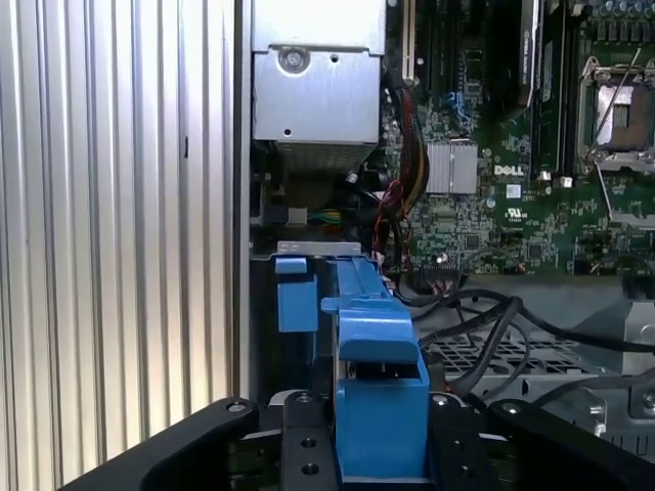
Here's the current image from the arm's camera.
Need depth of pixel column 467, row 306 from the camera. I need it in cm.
37.2 centimetres
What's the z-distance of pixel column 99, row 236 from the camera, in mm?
354 millimetres
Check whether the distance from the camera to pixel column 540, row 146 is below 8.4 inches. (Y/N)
N
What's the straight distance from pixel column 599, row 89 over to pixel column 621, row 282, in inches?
7.0 inches
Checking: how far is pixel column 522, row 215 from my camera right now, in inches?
14.0 inches
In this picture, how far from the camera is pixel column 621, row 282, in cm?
37.6 centimetres
